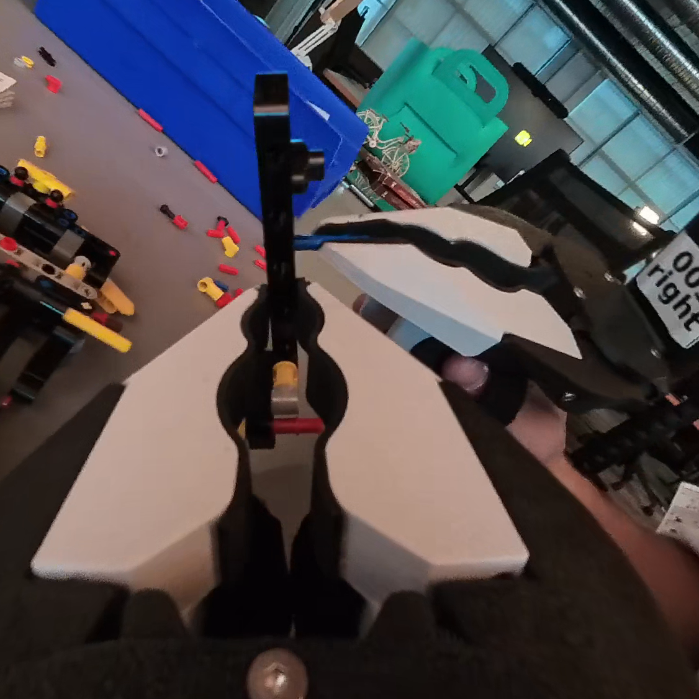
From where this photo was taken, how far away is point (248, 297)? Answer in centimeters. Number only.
12.0
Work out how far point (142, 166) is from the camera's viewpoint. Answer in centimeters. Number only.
34.5
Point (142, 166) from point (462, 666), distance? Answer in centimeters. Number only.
37.5
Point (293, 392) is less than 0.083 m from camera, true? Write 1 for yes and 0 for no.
0
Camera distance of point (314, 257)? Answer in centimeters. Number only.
47.2
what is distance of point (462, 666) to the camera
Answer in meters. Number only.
0.054
